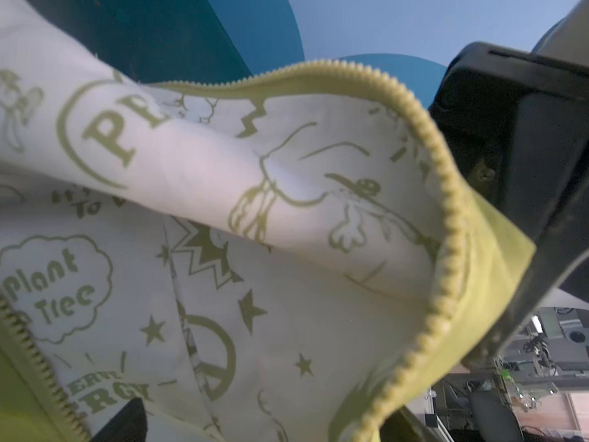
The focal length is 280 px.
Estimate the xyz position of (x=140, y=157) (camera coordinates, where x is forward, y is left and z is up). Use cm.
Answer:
(6.1, 3.5, 1.3)

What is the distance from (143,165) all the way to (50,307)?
4.25 inches

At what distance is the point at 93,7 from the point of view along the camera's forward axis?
0.280m

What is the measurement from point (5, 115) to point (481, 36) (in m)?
0.607

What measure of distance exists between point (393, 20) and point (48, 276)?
0.566 m

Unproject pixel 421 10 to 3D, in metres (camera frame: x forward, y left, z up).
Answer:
(0.484, -0.193, 0.302)

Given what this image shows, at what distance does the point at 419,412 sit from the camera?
0.084 meters

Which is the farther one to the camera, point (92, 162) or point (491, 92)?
point (491, 92)

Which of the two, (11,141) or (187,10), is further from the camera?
(187,10)

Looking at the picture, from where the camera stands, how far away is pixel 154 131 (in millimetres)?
62

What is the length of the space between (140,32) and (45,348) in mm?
342

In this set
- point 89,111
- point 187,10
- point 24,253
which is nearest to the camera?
point 89,111

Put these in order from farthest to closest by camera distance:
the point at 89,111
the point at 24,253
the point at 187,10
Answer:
the point at 187,10 → the point at 24,253 → the point at 89,111

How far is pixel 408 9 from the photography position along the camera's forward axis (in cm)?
48.5

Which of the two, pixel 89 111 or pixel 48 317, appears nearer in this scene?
pixel 89 111

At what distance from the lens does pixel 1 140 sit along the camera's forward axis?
64mm

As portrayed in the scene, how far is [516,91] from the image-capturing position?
11.0 centimetres

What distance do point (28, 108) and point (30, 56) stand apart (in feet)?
0.040

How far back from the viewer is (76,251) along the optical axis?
0.115 meters

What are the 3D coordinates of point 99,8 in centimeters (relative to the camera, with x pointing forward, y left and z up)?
(28.8, 20.6, 20.9)

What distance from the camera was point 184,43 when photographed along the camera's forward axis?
1.291 feet

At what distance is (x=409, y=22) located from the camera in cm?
49.4

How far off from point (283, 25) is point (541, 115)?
1.669 feet
